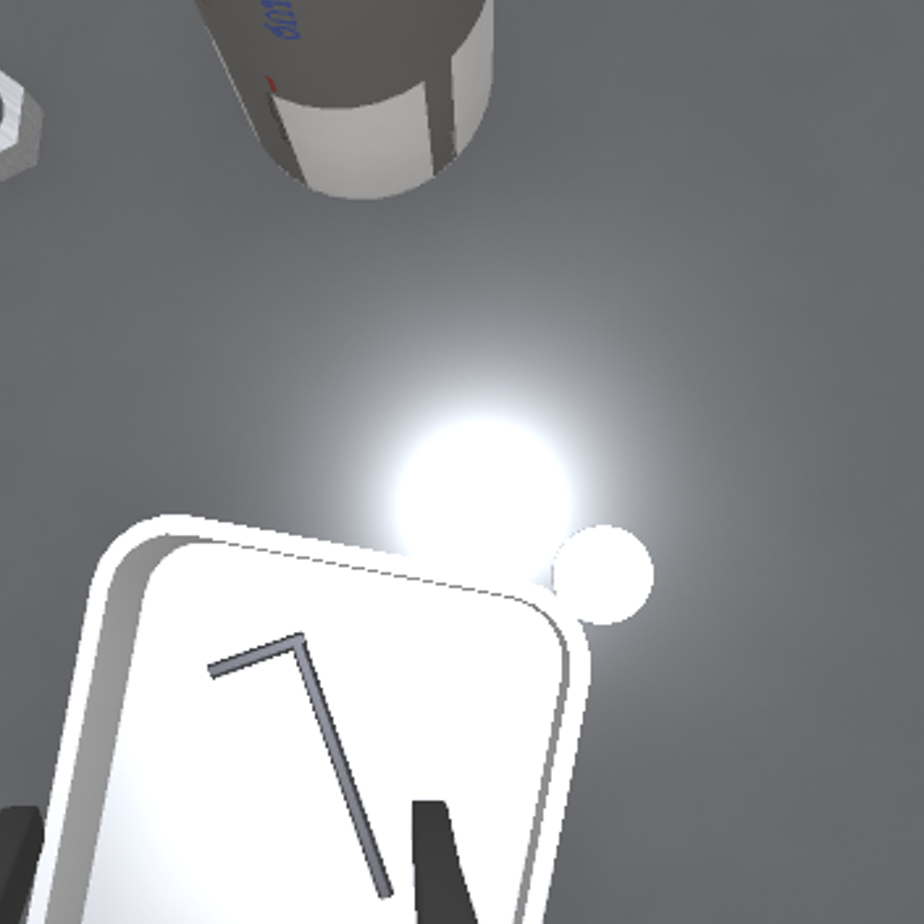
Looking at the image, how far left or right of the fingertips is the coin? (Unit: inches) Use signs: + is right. +3.3
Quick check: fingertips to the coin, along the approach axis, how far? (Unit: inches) 4.5
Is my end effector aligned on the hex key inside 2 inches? nope
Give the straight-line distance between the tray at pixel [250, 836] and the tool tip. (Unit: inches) 4.8
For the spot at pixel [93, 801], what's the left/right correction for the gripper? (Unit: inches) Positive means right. -1.9
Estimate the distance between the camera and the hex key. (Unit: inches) 11.4
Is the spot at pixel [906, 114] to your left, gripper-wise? nope
